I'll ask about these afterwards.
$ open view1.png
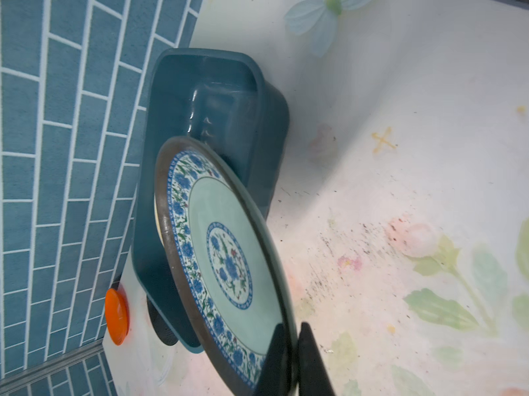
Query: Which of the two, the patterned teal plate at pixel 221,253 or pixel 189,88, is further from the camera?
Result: Pixel 189,88.
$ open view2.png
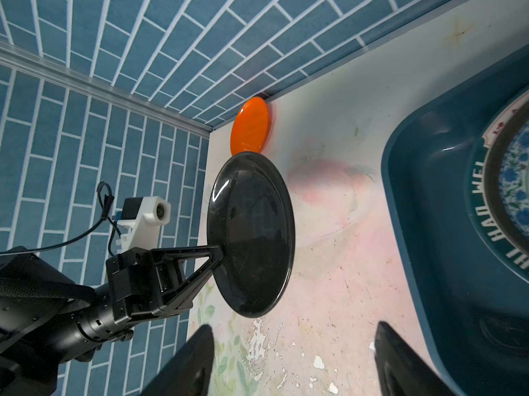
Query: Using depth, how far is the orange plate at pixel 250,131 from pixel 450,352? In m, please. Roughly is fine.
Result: Around 0.51 m.
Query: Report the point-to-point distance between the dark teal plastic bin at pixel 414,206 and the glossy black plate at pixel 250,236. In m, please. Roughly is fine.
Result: Around 0.18 m.
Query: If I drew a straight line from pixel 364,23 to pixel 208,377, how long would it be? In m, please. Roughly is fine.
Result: Around 0.44 m.
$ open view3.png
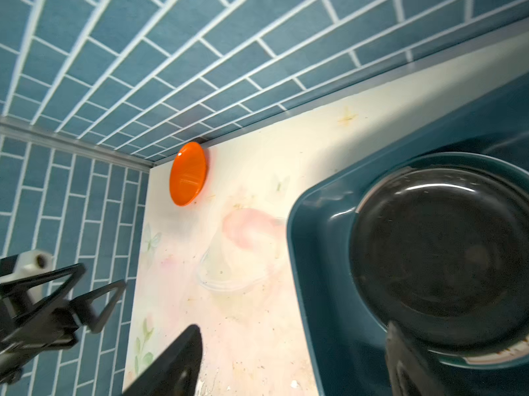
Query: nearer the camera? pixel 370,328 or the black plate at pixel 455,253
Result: The black plate at pixel 455,253.
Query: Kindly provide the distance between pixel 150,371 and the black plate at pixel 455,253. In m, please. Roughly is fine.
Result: Around 0.24 m.
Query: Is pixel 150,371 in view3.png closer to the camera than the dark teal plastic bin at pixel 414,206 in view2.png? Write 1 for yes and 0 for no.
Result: 1
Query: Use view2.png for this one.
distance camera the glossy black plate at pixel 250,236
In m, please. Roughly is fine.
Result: Around 0.23 m.
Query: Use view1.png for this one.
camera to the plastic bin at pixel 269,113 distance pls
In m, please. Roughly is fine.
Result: Around 0.23 m.
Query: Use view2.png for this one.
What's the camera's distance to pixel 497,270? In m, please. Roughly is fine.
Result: Around 0.19 m.
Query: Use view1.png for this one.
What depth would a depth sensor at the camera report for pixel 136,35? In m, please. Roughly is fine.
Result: Around 0.42 m.
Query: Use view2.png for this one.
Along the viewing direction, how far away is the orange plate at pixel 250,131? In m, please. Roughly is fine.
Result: Around 0.56 m.
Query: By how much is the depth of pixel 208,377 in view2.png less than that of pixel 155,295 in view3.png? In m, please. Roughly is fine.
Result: 0.53 m.
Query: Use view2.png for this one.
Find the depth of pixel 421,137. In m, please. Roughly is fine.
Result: Around 0.22 m.
